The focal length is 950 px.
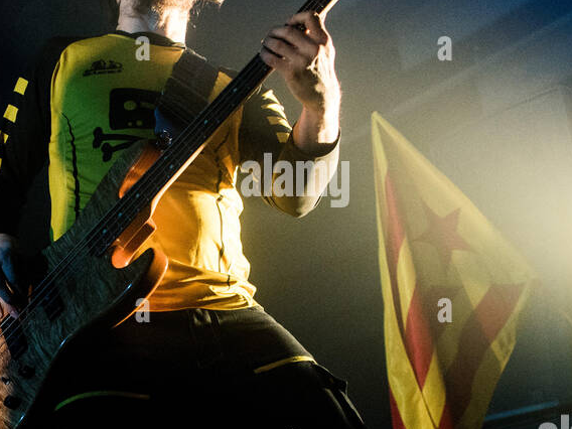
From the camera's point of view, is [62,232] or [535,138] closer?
[62,232]

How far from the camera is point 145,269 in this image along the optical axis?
189 centimetres

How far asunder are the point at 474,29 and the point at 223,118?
4.57 meters

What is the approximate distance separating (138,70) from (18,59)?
3.44 m

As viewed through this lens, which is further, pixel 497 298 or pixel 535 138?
pixel 535 138

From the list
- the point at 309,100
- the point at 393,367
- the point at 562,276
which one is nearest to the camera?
the point at 309,100

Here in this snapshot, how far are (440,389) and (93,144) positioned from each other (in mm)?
3131

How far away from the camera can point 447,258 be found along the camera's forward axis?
527 centimetres

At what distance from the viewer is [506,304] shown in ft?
16.7

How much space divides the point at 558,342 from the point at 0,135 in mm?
4252

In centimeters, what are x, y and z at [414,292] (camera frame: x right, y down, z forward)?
(70, 43, 519)

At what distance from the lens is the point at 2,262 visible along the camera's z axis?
213cm

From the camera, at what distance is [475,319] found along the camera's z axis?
508cm

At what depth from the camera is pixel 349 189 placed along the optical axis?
6608 millimetres

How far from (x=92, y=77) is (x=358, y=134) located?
4.39m

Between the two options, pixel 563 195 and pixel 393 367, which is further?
pixel 563 195

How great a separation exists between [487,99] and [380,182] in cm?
174

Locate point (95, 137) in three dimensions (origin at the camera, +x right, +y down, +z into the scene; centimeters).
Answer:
(-44, -18, 222)

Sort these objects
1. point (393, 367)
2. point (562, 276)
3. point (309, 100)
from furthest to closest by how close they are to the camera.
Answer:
1. point (562, 276)
2. point (393, 367)
3. point (309, 100)

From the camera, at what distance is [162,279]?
6.51ft

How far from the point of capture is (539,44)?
21.3 ft

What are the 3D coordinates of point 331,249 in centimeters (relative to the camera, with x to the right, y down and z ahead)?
(31, 23, 637)

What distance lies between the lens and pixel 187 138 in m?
2.12
